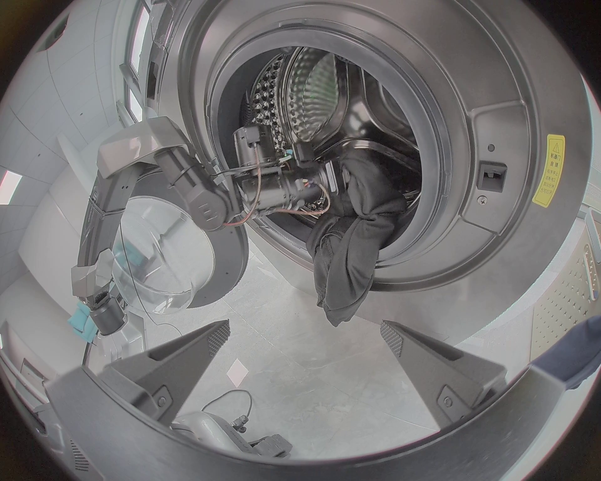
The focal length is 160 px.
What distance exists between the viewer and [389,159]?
360 millimetres

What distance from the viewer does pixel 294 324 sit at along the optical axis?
0.55 metres

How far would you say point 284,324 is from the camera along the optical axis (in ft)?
1.86

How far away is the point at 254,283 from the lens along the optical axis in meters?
0.80

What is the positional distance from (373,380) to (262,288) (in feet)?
1.92

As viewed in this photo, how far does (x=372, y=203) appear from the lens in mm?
211

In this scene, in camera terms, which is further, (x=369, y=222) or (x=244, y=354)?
(x=244, y=354)

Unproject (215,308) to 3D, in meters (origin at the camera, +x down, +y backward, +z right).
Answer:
(0.372, -0.781, -0.462)

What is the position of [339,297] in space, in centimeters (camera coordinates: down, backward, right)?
(9.8, -26.4, 6.6)

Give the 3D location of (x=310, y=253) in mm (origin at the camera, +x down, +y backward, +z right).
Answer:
(26, -328, 19)

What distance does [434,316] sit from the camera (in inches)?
9.32

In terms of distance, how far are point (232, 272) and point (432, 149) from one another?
1.465ft

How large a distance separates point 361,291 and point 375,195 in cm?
14.9

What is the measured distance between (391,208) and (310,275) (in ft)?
0.93

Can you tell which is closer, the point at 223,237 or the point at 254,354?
the point at 223,237

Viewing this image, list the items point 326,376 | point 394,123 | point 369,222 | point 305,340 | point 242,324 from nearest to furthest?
point 369,222 < point 394,123 < point 326,376 < point 305,340 < point 242,324

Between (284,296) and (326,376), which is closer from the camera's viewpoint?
(326,376)

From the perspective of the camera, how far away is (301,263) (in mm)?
400

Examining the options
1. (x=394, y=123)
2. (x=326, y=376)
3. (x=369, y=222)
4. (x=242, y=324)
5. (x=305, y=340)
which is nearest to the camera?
(x=369, y=222)

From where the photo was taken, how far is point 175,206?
0.28 meters

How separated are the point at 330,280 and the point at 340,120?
380 millimetres

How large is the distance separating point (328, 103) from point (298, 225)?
12.64 inches

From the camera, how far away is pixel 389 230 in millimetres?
217
